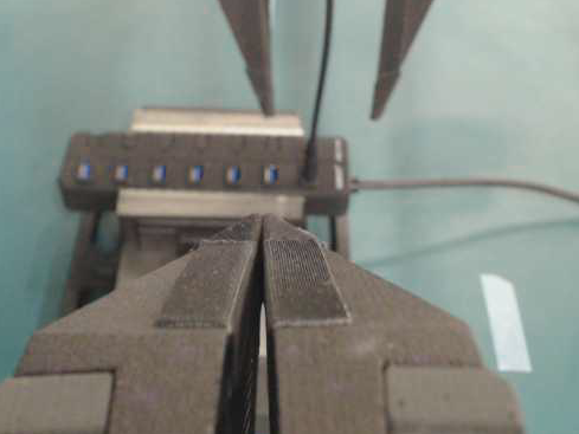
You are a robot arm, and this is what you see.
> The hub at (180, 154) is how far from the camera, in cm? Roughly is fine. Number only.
43
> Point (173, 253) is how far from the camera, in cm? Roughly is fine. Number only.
42
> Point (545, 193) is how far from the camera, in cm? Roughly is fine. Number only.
49
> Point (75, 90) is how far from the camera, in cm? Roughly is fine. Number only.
53
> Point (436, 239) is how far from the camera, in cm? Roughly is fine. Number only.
46
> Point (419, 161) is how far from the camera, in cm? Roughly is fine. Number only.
50
